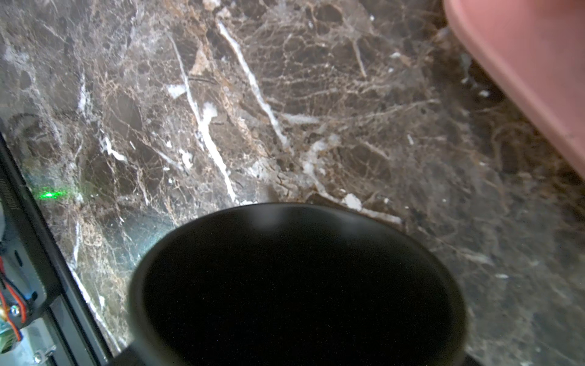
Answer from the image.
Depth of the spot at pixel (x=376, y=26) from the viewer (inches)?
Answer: around 3.8 inches
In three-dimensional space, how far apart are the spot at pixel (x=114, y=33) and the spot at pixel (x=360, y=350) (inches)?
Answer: around 8.9 inches
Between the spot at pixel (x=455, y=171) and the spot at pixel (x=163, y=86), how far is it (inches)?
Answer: around 6.8 inches
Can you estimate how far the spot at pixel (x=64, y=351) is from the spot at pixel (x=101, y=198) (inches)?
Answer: around 5.7 inches
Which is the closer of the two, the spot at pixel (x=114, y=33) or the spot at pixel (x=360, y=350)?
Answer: the spot at pixel (x=360, y=350)
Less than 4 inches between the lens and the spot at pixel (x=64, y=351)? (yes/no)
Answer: no
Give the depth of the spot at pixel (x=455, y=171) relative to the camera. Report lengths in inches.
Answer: around 3.6 inches
